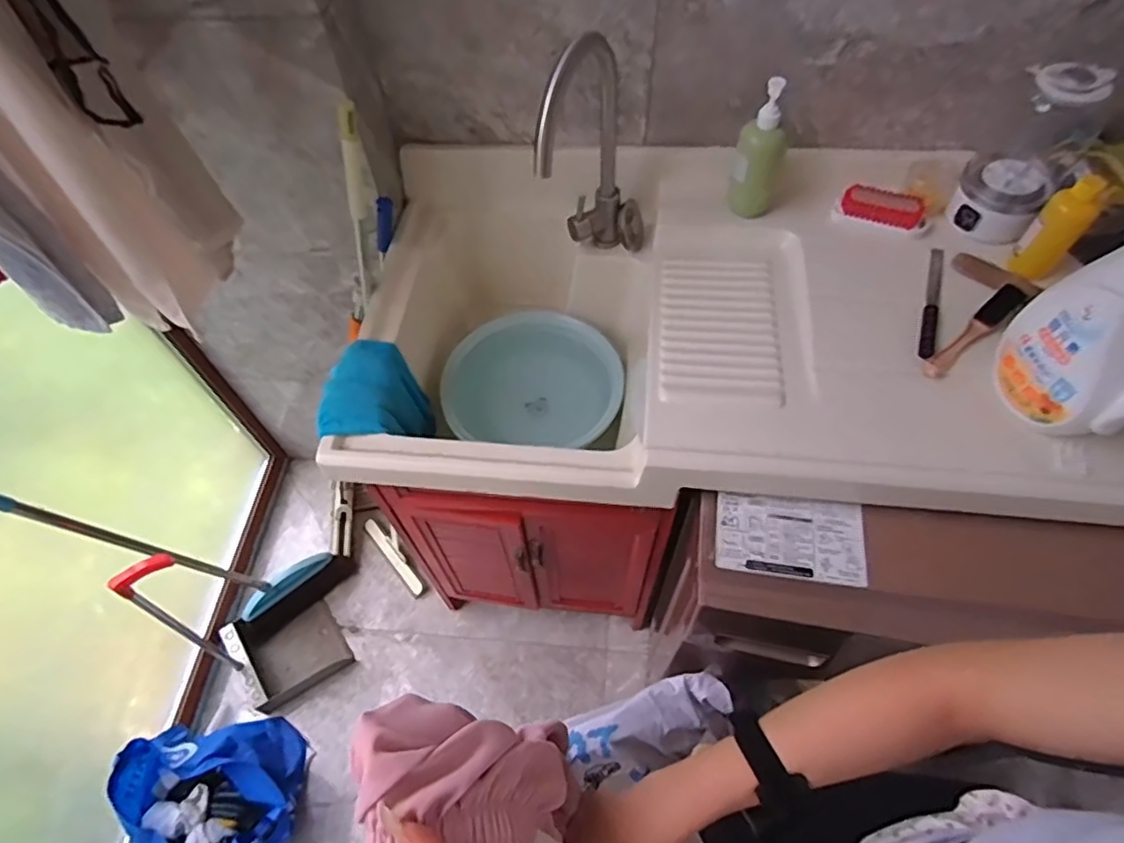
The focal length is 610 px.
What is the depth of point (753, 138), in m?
0.90
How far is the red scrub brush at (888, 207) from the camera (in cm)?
96.0
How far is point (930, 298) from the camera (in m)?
0.89
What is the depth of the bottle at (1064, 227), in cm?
86.0
